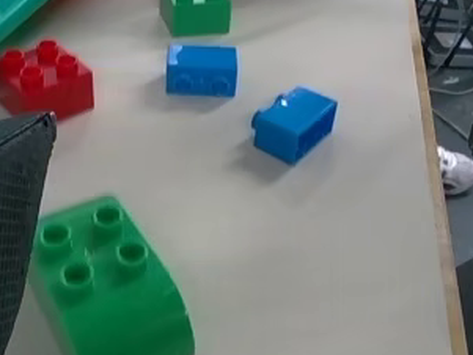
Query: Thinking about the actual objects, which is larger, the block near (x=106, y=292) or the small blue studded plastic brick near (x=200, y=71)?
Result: the block
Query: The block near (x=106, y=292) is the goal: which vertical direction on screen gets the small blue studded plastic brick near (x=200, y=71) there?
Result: down
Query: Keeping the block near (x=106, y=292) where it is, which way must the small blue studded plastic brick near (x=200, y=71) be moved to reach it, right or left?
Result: left
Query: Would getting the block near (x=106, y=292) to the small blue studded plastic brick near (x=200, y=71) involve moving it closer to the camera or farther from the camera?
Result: farther
